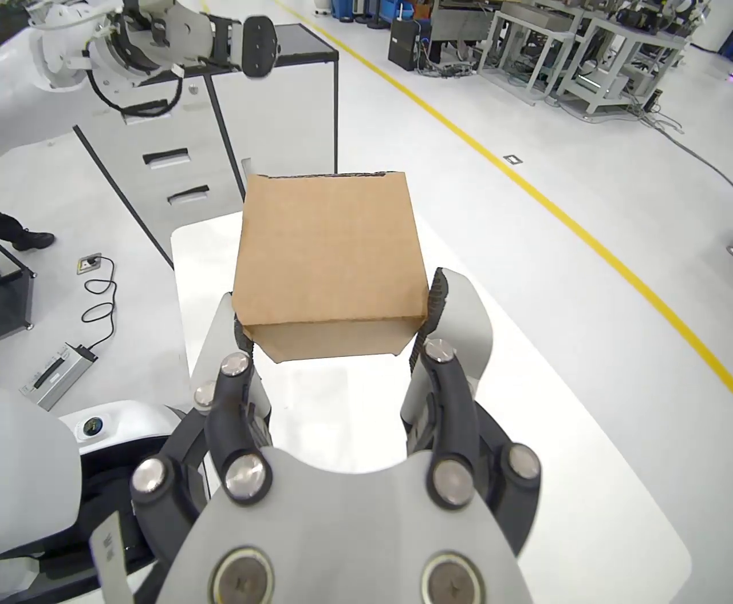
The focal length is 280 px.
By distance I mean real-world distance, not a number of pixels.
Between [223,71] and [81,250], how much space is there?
4.820 ft

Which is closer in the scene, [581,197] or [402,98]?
[581,197]

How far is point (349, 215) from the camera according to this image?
131 mm

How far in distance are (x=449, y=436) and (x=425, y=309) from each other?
0.053 m

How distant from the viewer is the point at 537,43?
3.048 m

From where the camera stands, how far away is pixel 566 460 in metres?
0.415

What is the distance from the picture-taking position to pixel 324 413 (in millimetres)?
447

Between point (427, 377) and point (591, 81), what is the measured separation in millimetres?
4200

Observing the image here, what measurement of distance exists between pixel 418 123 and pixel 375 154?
2.224ft

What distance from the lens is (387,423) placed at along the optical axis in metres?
0.442

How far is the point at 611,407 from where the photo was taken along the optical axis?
110.8 cm

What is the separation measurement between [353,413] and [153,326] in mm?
1248

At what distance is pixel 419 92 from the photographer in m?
2.811

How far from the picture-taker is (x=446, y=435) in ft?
0.243

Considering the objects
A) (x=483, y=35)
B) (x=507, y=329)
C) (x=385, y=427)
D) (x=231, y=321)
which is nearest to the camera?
(x=231, y=321)

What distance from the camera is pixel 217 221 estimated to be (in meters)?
0.682

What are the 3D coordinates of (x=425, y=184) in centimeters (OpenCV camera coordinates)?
(47.7, -77.7, 190.5)

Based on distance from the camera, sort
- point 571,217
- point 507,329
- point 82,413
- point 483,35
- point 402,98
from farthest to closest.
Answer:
point 483,35, point 402,98, point 571,217, point 82,413, point 507,329

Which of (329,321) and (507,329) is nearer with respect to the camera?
(329,321)

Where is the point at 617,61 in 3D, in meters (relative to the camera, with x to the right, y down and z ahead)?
(2.547, -2.292, 2.343)

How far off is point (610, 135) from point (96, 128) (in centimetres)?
392.3

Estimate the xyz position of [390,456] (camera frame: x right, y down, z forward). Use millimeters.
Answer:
(52, 245, 416)

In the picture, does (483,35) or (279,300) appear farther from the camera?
(483,35)
